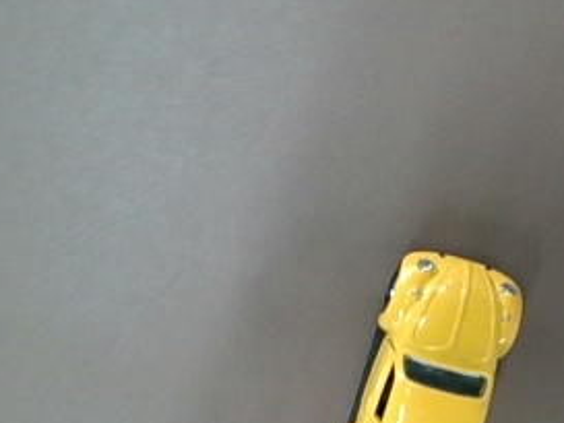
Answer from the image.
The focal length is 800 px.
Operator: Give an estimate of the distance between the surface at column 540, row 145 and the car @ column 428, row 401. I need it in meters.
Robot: about 0.10 meters
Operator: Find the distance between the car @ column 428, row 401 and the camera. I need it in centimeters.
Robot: about 27 centimeters
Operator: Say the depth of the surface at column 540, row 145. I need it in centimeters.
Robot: about 29 centimeters
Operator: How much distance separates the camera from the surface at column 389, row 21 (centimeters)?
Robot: about 29 centimeters
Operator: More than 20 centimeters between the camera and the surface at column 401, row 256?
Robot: yes
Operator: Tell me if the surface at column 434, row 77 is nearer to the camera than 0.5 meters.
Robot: yes
